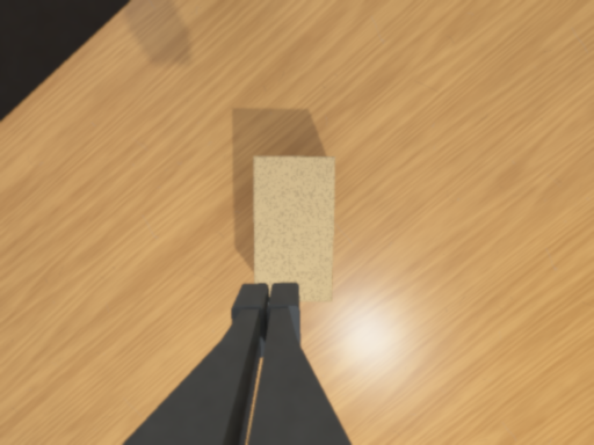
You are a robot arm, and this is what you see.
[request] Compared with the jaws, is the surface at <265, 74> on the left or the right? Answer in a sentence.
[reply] The surface at <265, 74> is positioned to the gripper's left.
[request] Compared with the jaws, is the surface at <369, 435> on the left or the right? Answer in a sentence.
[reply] The surface at <369, 435> is positioned to the gripper's right.
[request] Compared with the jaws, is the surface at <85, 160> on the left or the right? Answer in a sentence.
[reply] The surface at <85, 160> is positioned to the gripper's left.
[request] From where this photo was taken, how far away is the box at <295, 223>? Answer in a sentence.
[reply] The distance between the lens and the box is 9.8in.
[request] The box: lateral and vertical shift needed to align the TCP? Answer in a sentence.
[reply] The in-plane displacement between the gripper axis and the box amounts to 0.4in right and 0.6in up.
